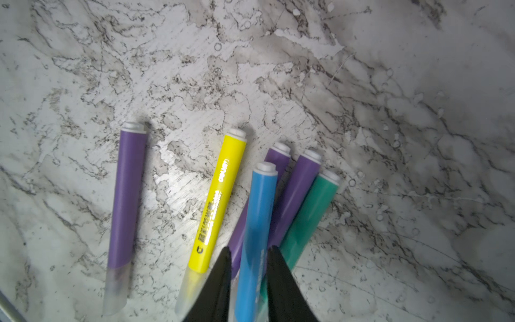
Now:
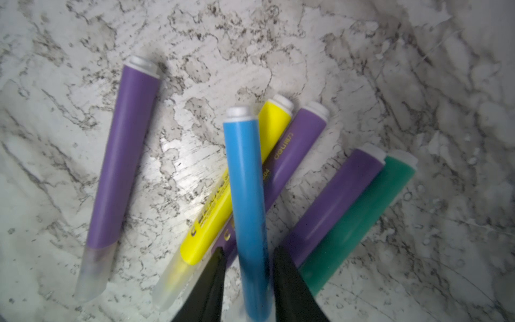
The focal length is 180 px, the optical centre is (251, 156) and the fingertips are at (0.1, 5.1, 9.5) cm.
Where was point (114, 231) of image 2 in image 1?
[127, 253]
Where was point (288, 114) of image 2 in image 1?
[243, 141]
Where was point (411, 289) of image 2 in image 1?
[380, 263]
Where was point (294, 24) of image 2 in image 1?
[233, 76]
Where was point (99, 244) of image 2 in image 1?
[117, 264]
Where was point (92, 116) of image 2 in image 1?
[103, 169]
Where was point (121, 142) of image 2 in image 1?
[124, 183]
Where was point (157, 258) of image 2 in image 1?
[164, 271]
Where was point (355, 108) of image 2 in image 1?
[291, 123]
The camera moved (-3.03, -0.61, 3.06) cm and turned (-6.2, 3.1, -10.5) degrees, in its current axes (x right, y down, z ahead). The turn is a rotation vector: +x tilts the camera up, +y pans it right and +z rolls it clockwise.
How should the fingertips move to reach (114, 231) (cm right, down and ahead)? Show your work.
In image 1: (127, 253)
Lens distortion: small, but non-square pixels can throw off triangulation
Depth ≈ 10.3 cm
Right of the camera ≈ -7.8 cm
Down from the camera ≈ 4.0 cm
From the fingertips = (right, down, depth) - fingertips = (-7.8, 4.0, 10.3) - (0.1, 5.1, 9.5) = (-7.9, -1.1, 0.8) cm
Between the fingers? no
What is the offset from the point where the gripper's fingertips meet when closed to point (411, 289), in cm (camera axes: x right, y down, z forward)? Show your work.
In image 1: (380, 263)
Lens distortion: small
Corrected for the turn = (380, 263) rotated by (6.2, -3.1, 10.5) degrees = (341, 254)
Shift in x = 341 - 411 = -70 px
Pixels from centre = 341 - 251 = 90 px
Depth = (focal length · move right - pixels from centre · move ahead) / shift = (180 · (-3.03) - 90 · 3.06) / (-70) = (-545.4 - 275.4) / (-70) = -820.8 / (-70) = 11.7 cm
Right of the camera ≈ 10.4 cm
Down from the camera ≈ 8.1 cm
From the fingertips = (right, down, depth) - fingertips = (10.4, 8.1, 11.7) - (0.1, 5.1, 9.5) = (10.3, 3.0, 2.2) cm
Between the fingers? no
